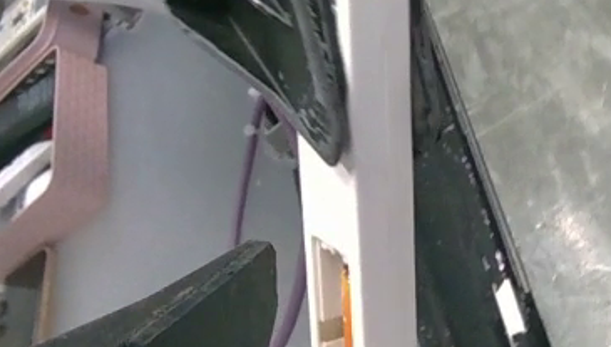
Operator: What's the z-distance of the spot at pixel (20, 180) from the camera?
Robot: Around 71.5 cm.
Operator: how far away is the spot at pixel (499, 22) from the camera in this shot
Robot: Around 43.0 cm.
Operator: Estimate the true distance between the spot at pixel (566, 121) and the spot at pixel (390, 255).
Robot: Around 21.0 cm.
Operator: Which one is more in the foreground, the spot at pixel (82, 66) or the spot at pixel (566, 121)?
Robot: The spot at pixel (566, 121).
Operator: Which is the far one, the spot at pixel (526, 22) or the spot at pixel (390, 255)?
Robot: The spot at pixel (526, 22).
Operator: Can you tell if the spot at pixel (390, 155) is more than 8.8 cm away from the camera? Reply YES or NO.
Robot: YES.
